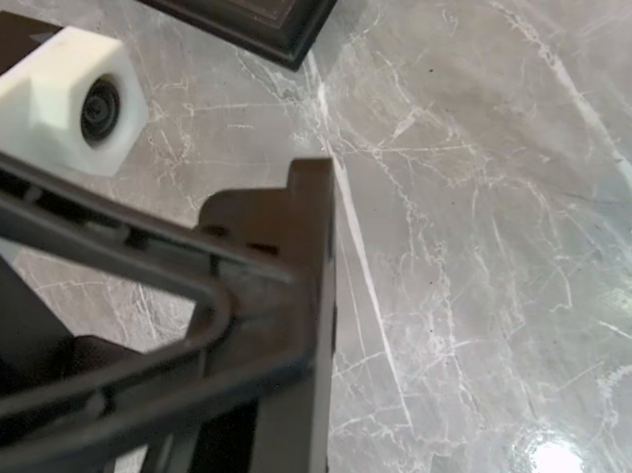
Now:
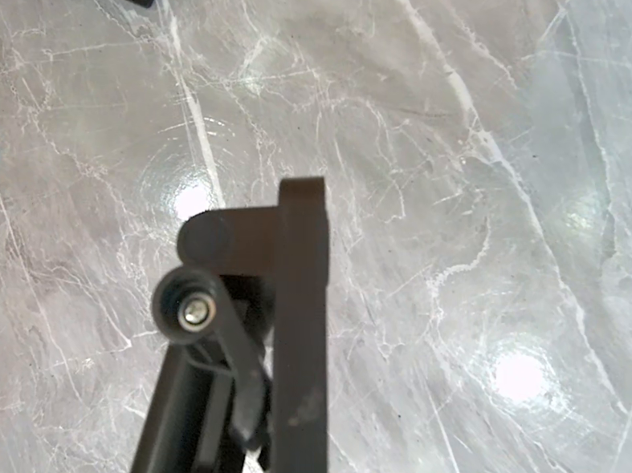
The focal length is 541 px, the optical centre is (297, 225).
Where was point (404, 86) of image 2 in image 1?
[569, 170]
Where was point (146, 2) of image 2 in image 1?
[294, 65]
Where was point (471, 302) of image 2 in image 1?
out of view
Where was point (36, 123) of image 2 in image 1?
[173, 176]
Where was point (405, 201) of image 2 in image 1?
[571, 290]
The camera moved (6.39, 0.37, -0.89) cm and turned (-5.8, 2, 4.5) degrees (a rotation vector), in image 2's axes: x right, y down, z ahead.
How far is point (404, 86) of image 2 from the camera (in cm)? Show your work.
Match in image 1: (569, 170)
Lens distortion: small, but non-square pixels can throw off triangulation
Depth: about 26.4 cm
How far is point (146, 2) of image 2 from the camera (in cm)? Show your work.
Match in image 1: (294, 65)
Lens distortion: small, but non-square pixels can throw off triangulation
Depth: about 29.7 cm
